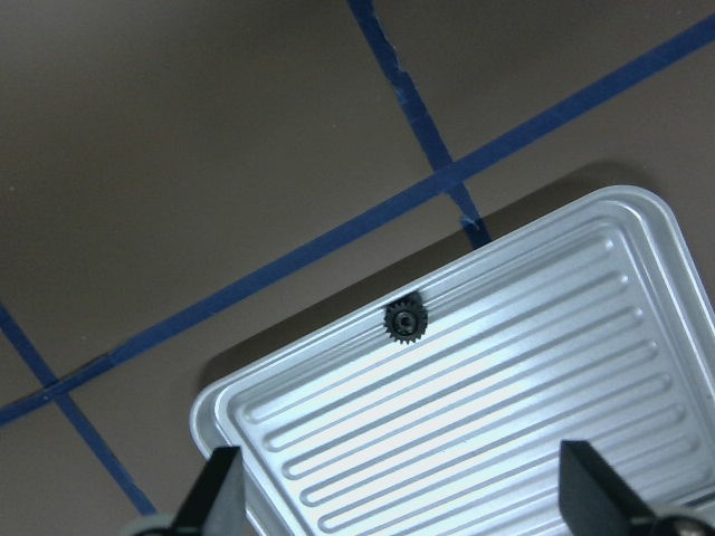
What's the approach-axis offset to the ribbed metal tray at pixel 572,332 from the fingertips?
About 10.1 centimetres.
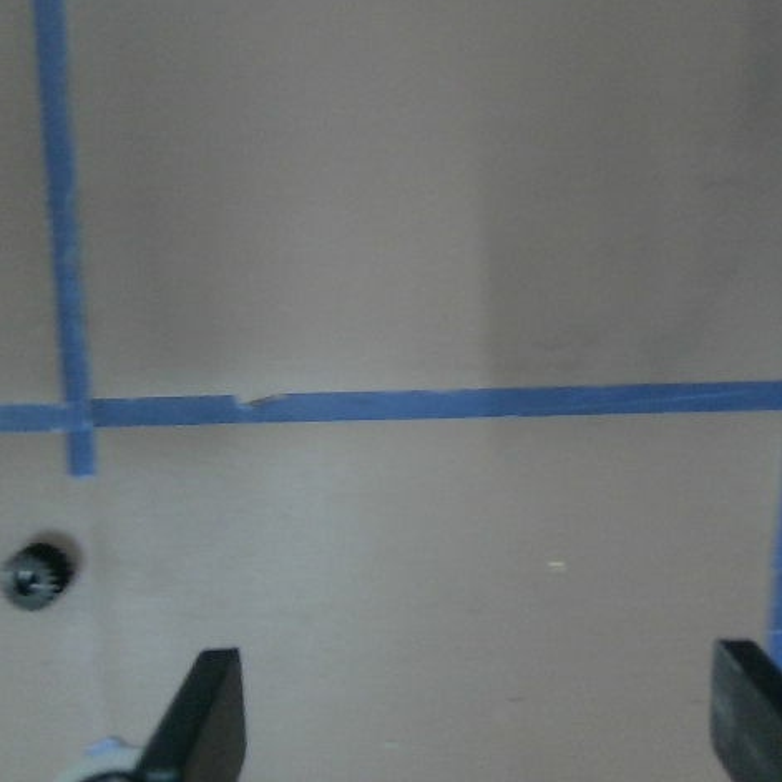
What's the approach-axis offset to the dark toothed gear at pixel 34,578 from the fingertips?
About 10.8 centimetres.
